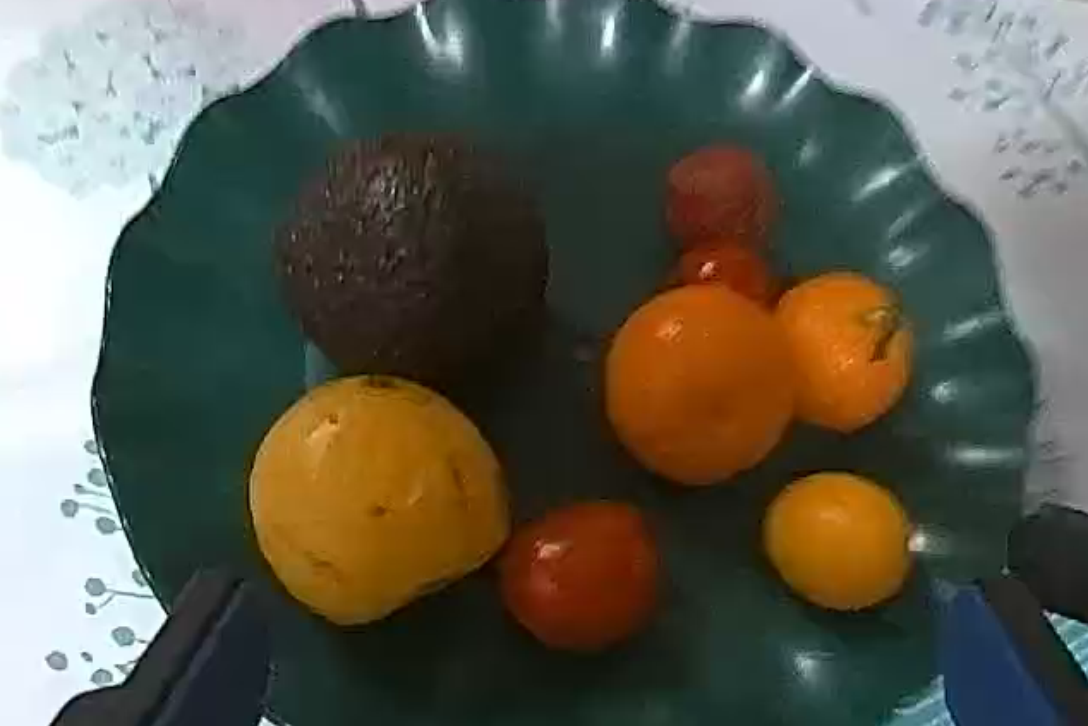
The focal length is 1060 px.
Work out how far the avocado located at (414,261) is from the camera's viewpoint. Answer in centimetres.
Roughly 22.7 centimetres from the viewpoint.
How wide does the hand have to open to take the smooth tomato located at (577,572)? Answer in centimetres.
Probably around 3.5 centimetres.
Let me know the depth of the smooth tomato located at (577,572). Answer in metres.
The smooth tomato located at (577,572) sits about 0.223 metres away.
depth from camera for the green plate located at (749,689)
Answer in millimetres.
About 232 millimetres.
